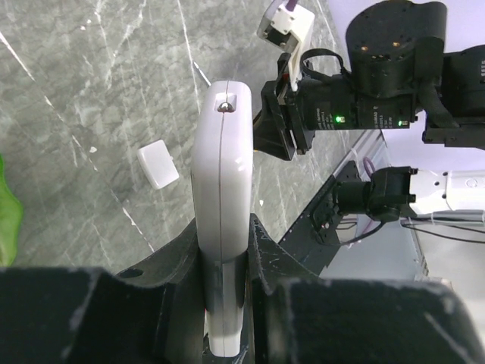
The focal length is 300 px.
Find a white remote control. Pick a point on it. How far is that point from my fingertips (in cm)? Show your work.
Where the fingertips would meet: pixel (229, 219), depth ≈ 14.9 cm
White remote control: pixel (223, 143), depth ≈ 8.0 cm
Ahead = object depth - fingertip depth = 8.0 - 14.9 = -6.9 cm
Right of the fingertips ≈ 0.1 cm
Down from the fingertips ≈ -2.9 cm
Total distance = sqrt(ahead^2 + right^2 + down^2) = sqrt((-6.9)^2 + 0.1^2 + (-2.9)^2) = 7.5 cm
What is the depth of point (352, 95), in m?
0.293
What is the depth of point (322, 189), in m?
0.563
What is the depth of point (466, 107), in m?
0.245
